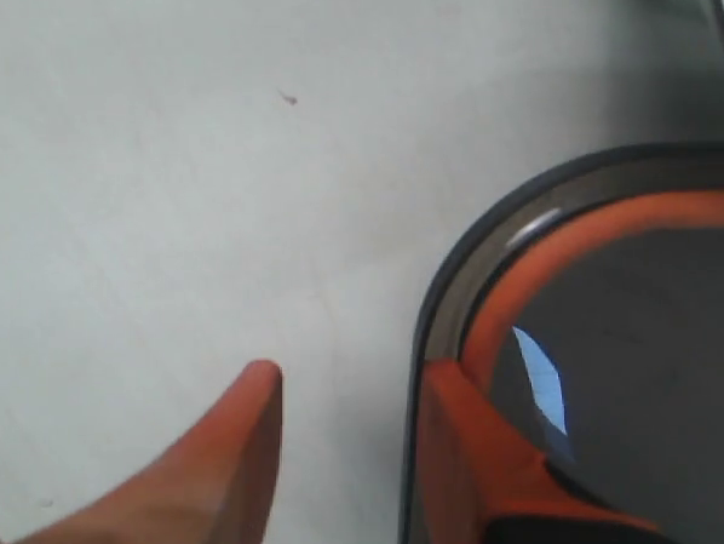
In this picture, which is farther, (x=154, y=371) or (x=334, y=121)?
(x=154, y=371)

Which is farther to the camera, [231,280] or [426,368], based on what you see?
[231,280]

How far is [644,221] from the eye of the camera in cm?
12.0

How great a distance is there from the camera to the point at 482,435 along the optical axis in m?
0.089

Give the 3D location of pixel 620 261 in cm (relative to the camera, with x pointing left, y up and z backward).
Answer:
(-6.2, 0.3, -14.6)

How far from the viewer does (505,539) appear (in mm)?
65

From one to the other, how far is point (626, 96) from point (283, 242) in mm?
90

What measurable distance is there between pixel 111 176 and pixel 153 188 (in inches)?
0.41

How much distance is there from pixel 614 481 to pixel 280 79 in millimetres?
142

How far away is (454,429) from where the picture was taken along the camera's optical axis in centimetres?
9.1

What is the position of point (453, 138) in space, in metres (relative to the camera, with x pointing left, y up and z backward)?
(-0.022, 0.032, -0.142)

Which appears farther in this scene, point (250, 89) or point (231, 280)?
point (231, 280)

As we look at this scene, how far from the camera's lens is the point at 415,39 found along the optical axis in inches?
5.17

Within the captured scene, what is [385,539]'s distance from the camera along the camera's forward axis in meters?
0.209

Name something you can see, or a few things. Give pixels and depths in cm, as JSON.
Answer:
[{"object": "lid", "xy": [649, 344], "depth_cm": 15.5}]

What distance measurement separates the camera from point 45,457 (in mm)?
199

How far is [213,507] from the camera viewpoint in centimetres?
7.0

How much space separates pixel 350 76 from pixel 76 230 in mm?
84
